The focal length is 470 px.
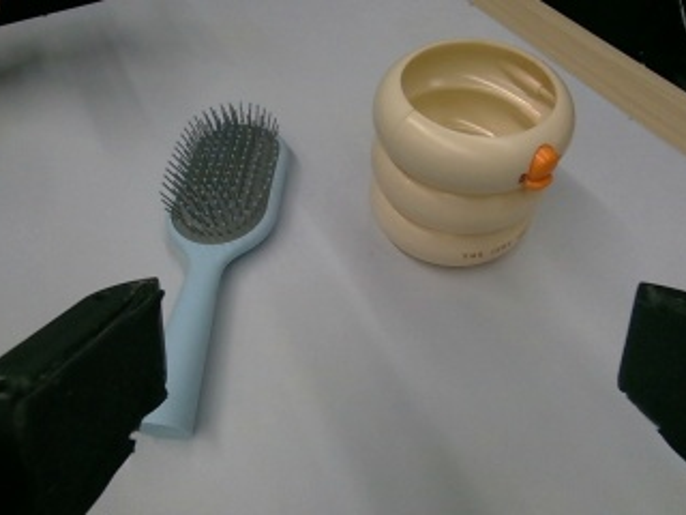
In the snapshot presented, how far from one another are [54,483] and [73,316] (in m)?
0.03

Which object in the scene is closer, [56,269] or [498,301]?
[498,301]

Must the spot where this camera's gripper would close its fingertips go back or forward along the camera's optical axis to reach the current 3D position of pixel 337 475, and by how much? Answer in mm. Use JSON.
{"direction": "forward", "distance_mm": 112}

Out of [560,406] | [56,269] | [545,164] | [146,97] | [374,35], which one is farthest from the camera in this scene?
[374,35]

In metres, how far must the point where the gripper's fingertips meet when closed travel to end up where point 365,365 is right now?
0.15

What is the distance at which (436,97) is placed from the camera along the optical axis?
280 millimetres

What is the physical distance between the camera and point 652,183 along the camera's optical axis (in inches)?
12.70

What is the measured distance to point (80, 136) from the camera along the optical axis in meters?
0.37

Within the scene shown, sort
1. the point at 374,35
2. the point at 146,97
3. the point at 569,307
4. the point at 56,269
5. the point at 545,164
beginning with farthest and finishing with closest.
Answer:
the point at 374,35, the point at 146,97, the point at 56,269, the point at 569,307, the point at 545,164

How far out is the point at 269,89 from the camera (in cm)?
39.4

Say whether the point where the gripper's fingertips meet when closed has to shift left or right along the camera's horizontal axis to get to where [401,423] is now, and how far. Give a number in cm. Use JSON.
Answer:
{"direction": "right", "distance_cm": 2.1}

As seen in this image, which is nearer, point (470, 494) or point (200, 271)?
point (470, 494)

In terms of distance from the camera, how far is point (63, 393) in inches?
2.43

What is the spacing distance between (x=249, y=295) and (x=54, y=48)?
1.133 ft

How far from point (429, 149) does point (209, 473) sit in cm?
18.9

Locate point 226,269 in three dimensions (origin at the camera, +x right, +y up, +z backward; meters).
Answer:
(-0.073, -0.007, -0.293)

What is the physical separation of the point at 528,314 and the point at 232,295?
0.17 meters

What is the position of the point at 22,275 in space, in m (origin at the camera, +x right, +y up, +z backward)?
(-0.204, -0.012, -0.296)

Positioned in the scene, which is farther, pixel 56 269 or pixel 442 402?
pixel 56 269

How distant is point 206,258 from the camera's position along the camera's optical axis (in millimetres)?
278

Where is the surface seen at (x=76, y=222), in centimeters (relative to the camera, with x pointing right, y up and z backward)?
(-18.3, 2.4, -31.8)

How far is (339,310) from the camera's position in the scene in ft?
0.90

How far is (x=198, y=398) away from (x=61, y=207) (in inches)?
7.15

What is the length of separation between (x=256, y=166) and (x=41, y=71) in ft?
0.86

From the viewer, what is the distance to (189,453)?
0.23 meters

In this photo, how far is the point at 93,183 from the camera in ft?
1.11

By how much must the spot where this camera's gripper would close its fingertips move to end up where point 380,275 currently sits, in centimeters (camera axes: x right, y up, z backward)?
(1.4, -0.5, -17.4)
